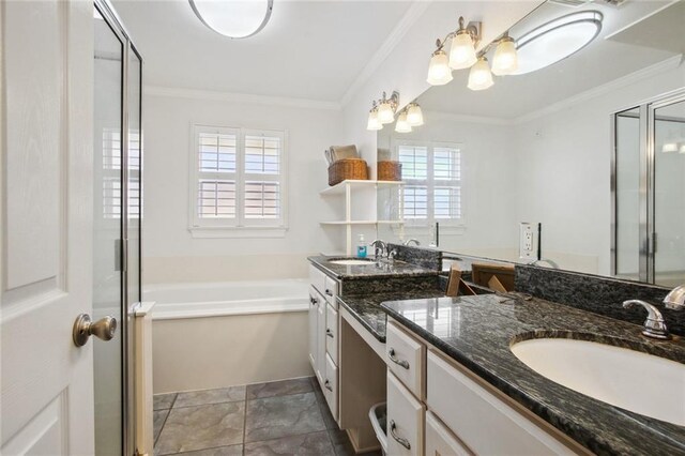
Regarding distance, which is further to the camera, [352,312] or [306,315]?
[306,315]

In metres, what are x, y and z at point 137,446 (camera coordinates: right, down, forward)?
(-0.89, 0.95, 1.33)

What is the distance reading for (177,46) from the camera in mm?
2316

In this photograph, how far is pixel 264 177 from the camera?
333 centimetres

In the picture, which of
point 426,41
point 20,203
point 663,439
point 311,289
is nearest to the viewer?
point 663,439

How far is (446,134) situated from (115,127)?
1560 mm

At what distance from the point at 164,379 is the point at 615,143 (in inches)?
108

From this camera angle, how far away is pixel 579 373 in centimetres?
72

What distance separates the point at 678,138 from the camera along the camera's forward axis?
2.47 ft

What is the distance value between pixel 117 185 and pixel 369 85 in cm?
222

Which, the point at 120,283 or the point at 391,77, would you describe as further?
the point at 391,77

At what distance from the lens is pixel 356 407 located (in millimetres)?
1597

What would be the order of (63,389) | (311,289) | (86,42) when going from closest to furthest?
(63,389) → (86,42) → (311,289)

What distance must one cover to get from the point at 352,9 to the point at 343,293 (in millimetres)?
1732

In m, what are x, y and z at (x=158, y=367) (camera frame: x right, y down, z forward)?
(-1.29, 0.98, 2.13)

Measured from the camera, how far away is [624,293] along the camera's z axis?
844mm

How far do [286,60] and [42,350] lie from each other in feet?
8.37

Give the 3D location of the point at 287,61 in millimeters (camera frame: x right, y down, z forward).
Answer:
(-459, -1385, 2531)

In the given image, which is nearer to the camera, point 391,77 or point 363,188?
point 391,77

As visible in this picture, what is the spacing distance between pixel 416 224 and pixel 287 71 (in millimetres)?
1804

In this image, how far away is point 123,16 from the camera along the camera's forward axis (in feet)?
6.44

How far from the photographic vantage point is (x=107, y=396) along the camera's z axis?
3.56ft

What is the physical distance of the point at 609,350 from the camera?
0.71 metres
